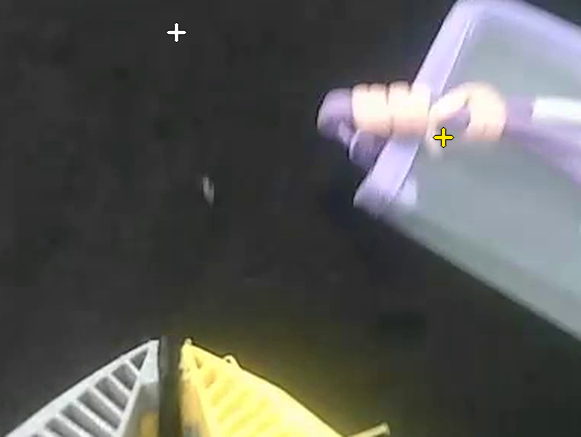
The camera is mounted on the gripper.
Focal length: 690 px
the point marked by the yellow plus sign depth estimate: 10.6 inches.
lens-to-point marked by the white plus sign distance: 10.4 inches.
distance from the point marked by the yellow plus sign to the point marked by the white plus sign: 4.3 inches.
